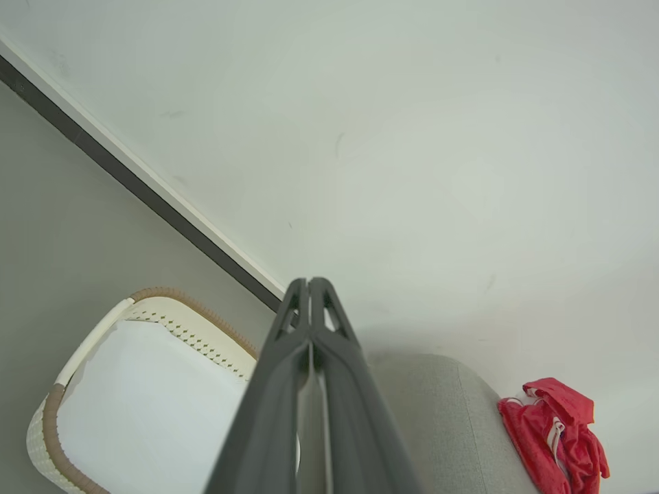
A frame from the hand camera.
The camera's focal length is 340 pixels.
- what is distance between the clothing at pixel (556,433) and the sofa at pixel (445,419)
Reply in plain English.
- The straight-line distance between the clothing at pixel (556,433) and the sofa at pixel (445,419) is 17.7 centimeters.
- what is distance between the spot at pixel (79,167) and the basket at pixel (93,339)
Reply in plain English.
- The straight-line distance between the spot at pixel (79,167) and the basket at pixel (93,339) is 41.5 centimeters.
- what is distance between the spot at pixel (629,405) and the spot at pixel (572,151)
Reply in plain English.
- The straight-line distance between the spot at pixel (629,405) and the spot at pixel (572,151) is 82.7 centimeters.
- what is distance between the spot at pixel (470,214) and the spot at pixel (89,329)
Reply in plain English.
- The straight-line distance between the spot at pixel (470,214) and the spot at pixel (89,329) is 64.9 centimeters.
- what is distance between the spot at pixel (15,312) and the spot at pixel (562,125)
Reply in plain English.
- The straight-line distance between the spot at pixel (15,312) and the spot at pixel (562,125) is 81.0 centimeters.
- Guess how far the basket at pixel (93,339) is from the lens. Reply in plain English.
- The camera sees the basket at pixel (93,339) at a depth of 29.7 centimeters.
